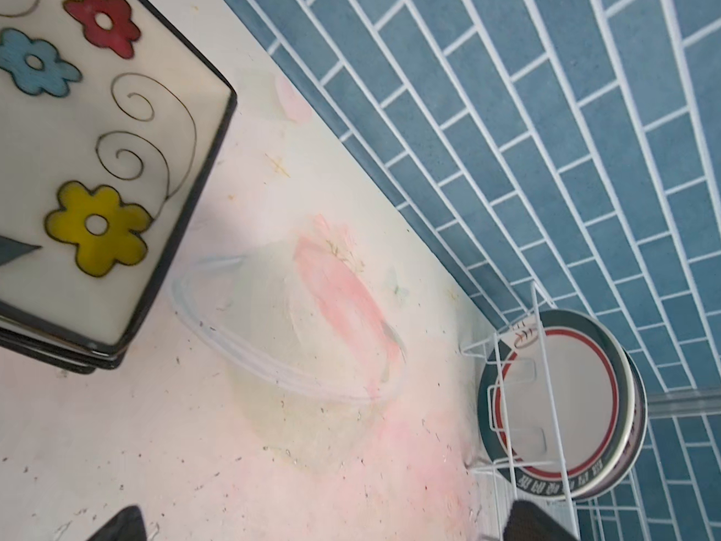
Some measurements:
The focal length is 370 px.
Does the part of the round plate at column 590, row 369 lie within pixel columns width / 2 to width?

Yes.

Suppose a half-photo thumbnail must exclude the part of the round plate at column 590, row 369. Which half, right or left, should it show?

Left.

